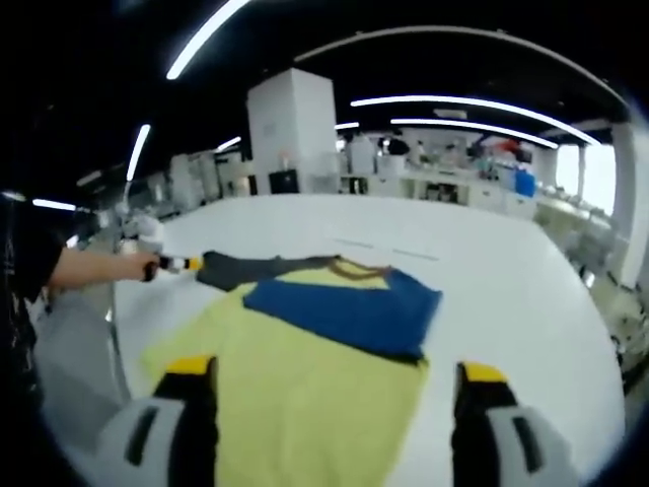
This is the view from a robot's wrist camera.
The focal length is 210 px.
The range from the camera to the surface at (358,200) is 1039 millimetres.
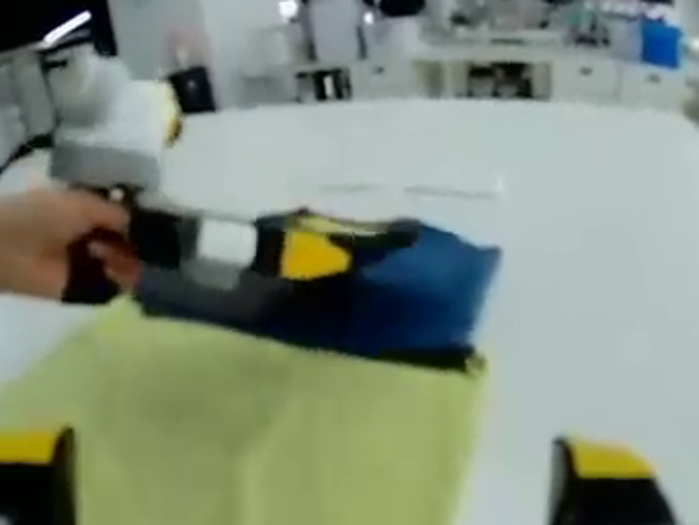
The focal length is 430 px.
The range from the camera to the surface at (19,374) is 294 millimetres.
